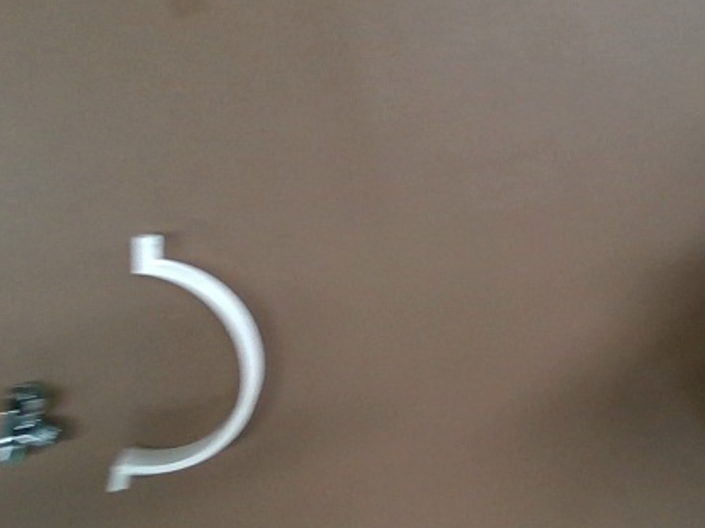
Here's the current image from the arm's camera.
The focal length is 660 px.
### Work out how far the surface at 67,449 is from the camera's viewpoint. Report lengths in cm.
51.3 cm

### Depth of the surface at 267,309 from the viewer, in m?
0.496 m

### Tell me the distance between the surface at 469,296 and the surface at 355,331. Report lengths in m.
0.090 m

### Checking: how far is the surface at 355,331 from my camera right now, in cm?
49.9 cm

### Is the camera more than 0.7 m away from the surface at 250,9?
no

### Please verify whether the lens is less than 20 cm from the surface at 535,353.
no

